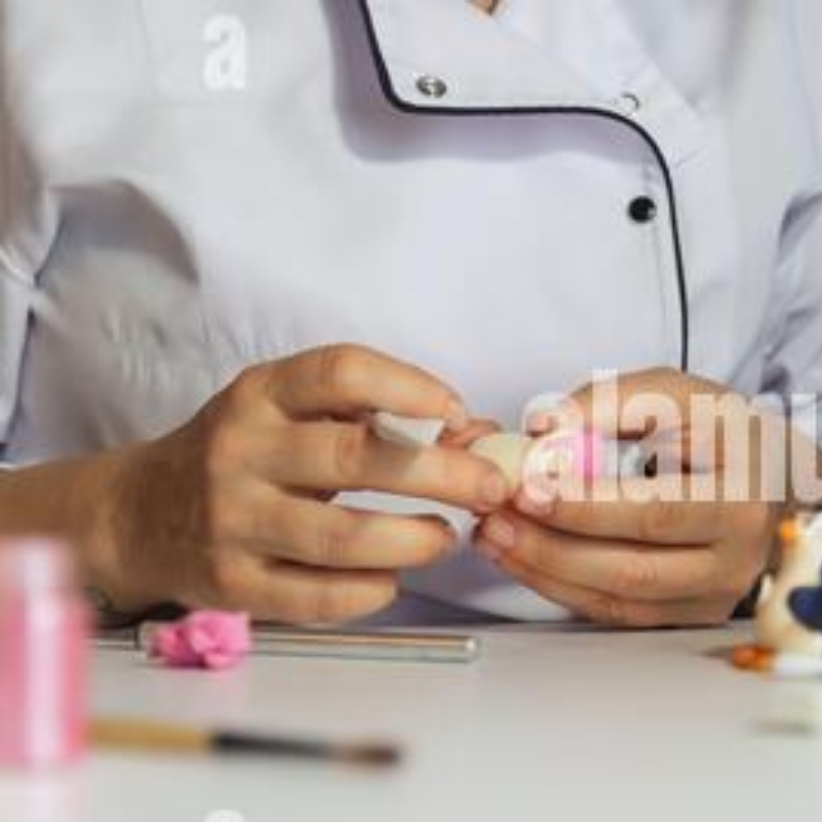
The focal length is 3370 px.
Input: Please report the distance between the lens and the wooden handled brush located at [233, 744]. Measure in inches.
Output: 34.1 inches.
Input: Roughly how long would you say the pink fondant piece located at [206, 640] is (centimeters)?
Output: 3.1 centimeters.
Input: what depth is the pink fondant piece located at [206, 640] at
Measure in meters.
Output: 1.038 meters.
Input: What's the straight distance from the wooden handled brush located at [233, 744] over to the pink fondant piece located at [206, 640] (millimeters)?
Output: 176 millimeters.
